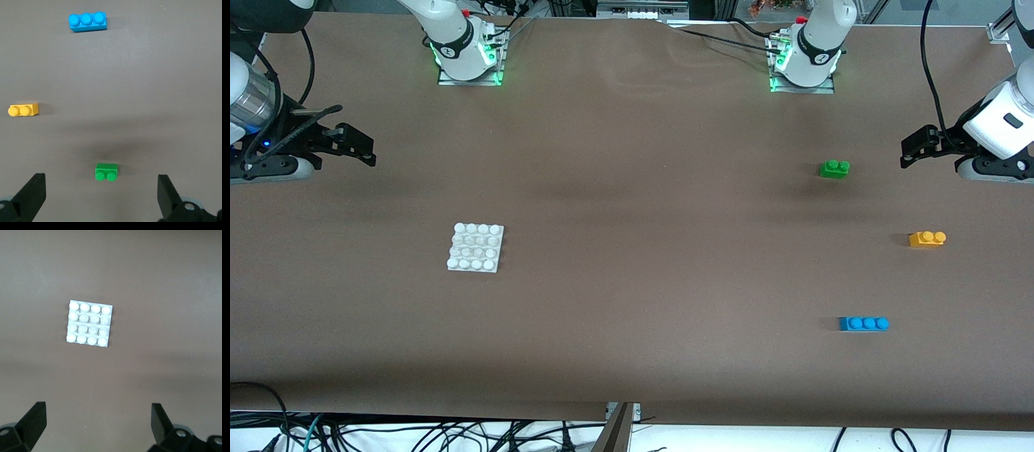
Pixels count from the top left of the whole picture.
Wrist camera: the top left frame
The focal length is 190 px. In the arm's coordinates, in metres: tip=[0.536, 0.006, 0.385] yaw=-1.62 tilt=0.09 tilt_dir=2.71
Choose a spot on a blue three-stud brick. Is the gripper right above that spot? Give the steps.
Blue three-stud brick: pixel (87, 22)
Where the gripper would land: (115, 104)
Gap right in the image ≈ -0.062 m
Gap up in the image ≈ 0.216 m
Image right, in the arm's axes = (cos(yaw), sin(yaw)) = (cos(-1.62), sin(-1.62)) = (-0.049, -0.999)
Image up, in the arm's axes = (-sin(yaw), cos(yaw)) = (0.999, -0.049)
Move = gap right * image right + gap up * image up = -0.062 * (-0.049, -0.999) + 0.216 * (0.999, -0.049) = (0.219, 0.051) m
Target = tip + move = (0.536, 0.006) + (0.219, 0.051) = (0.755, 0.057) m
Length of the move = sqrt(0.219^2 + 0.051^2) = 0.225 m
Lined up (within 0.02 m)? 0.225 >= 0.02, so no
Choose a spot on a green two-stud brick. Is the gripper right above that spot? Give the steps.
Green two-stud brick: pixel (106, 171)
Where the gripper would land: (115, 104)
Gap right in the image ≈ -0.026 m
Gap up in the image ≈ -0.184 m
Image right, in the arm's axes = (cos(yaw), sin(yaw)) = (cos(-1.62), sin(-1.62)) = (-0.049, -0.999)
Image up, in the arm's axes = (-sin(yaw), cos(yaw)) = (0.999, -0.049)
Move = gap right * image right + gap up * image up = -0.026 * (-0.049, -0.999) + (-0.184) * (0.999, -0.049) = (-0.183, 0.035) m
Target = tip + move = (0.536, 0.006) + (-0.183, 0.035) = (0.353, 0.041) m
Length of the move = sqrt((-0.183)^2 + 0.035^2) = 0.186 m
Lined up (within 0.02 m)? 0.186 >= 0.02, so no
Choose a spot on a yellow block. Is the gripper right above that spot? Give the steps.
Yellow block: pixel (23, 110)
Where the gripper would land: (115, 104)
Gap right in the image ≈ -0.243 m
Gap up in the image ≈ -0.002 m
Image right, in the arm's axes = (cos(yaw), sin(yaw)) = (cos(-1.62), sin(-1.62)) = (-0.049, -0.999)
Image up, in the arm's axes = (-sin(yaw), cos(yaw)) = (0.999, -0.049)
Move = gap right * image right + gap up * image up = -0.243 * (-0.049, -0.999) + (-0.002) * (0.999, -0.049) = (0.010, 0.243) m
Target = tip + move = (0.536, 0.006) + (0.010, 0.243) = (0.546, 0.249) m
Length of the move = sqrt(0.010^2 + 0.243^2) = 0.243 m
Lined up (within 0.02 m)? 0.243 >= 0.02, so no
